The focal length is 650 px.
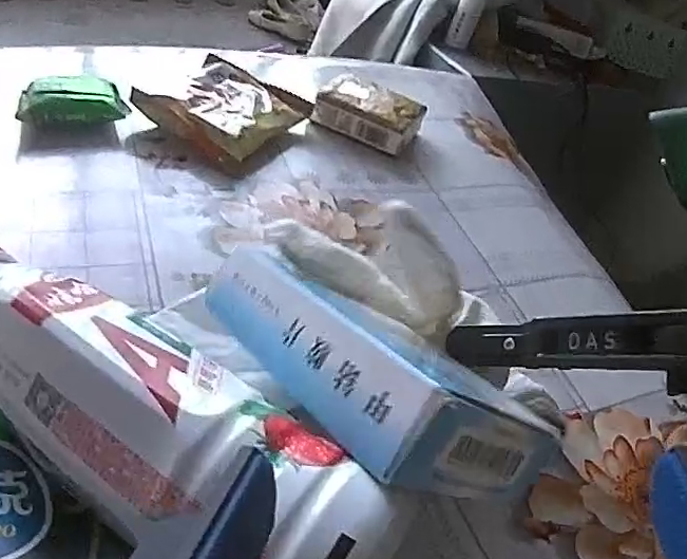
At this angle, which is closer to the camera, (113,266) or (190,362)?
(190,362)

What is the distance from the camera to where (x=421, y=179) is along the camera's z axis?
0.458 meters

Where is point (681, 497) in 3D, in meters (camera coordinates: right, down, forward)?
(0.051, 0.034, 0.087)

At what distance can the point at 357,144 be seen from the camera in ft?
1.547

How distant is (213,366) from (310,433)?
38 millimetres

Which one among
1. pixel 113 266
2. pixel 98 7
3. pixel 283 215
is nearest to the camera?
pixel 113 266

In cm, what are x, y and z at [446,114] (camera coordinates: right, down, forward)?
(8.8, -14.6, 55.7)

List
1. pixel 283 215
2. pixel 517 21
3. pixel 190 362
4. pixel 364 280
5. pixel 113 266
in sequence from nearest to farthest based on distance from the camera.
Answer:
1. pixel 190 362
2. pixel 364 280
3. pixel 113 266
4. pixel 283 215
5. pixel 517 21

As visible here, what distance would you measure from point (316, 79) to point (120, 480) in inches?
16.80

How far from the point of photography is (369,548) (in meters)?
0.164

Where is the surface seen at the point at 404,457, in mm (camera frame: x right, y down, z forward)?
(16, 49, 173)

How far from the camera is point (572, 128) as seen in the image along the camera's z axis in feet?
3.506

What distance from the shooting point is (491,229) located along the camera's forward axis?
0.431 m

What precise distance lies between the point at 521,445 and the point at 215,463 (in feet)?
0.306

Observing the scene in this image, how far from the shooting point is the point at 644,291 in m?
1.342

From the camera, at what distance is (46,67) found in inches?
17.72

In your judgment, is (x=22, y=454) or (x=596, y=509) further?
(x=596, y=509)

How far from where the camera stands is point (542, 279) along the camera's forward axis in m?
0.405

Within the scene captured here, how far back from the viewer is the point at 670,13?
111.4 cm

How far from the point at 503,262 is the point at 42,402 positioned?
0.301m

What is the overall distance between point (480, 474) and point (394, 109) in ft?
1.112

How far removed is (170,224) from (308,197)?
0.094 m
